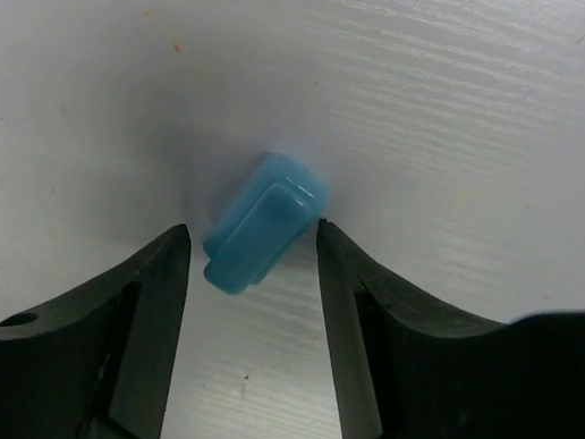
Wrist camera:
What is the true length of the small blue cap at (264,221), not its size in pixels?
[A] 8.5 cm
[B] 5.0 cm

B

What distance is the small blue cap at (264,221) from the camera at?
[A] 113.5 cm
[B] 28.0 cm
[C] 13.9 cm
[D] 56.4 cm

C

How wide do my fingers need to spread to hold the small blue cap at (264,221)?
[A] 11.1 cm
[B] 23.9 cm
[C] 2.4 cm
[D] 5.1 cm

C

